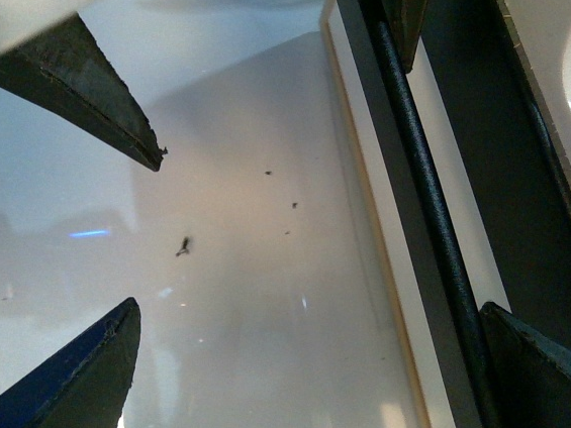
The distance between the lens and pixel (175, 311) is 22.7 cm.
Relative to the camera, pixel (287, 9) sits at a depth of 28.4 cm.
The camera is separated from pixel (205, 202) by 24.4 cm.
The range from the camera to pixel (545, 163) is 9.5 cm.
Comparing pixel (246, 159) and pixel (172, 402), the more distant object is pixel (246, 159).
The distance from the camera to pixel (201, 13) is 27.2 cm.
